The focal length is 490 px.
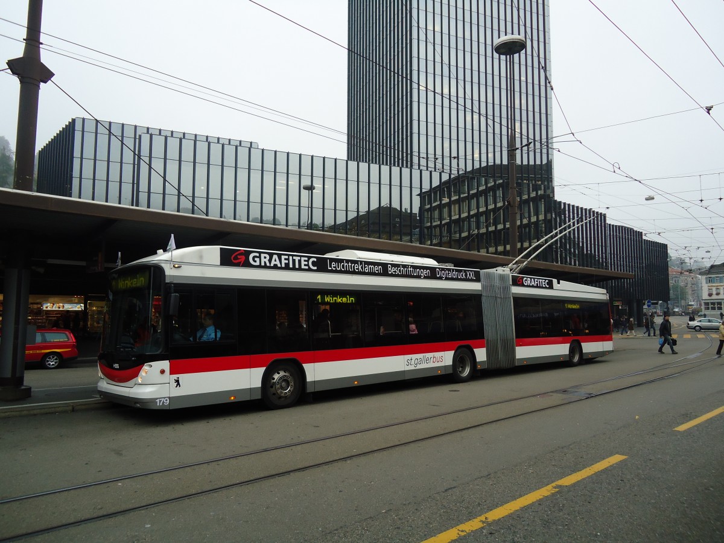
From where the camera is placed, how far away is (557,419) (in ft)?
27.7

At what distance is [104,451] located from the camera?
6.81m

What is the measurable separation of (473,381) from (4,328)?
38.5 feet

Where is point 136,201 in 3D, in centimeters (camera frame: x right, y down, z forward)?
(-1894, -589, 4112)

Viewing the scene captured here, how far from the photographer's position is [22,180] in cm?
955

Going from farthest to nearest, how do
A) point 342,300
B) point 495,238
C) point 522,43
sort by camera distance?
point 495,238 > point 522,43 > point 342,300

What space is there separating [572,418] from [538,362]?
8.72m

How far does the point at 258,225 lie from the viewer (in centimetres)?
1340

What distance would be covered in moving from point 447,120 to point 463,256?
50.5 metres

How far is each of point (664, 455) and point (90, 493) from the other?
6727 mm

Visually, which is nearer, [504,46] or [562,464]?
[562,464]

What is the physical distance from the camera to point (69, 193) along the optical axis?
131 ft

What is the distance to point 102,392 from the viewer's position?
354 inches

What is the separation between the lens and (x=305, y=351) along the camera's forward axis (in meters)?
10.3

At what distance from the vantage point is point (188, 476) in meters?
5.67

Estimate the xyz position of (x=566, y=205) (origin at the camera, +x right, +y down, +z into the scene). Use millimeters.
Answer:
(26773, -8661, 64312)

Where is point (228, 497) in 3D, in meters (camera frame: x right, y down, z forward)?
(-1.35, 2.29, 4.97)

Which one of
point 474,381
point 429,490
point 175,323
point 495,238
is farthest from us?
point 495,238

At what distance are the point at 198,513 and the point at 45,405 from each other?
6668 mm

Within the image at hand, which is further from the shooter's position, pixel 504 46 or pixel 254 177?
pixel 254 177

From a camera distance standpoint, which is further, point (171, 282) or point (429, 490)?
point (171, 282)

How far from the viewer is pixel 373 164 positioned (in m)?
49.2

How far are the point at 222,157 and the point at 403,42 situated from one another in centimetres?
3610
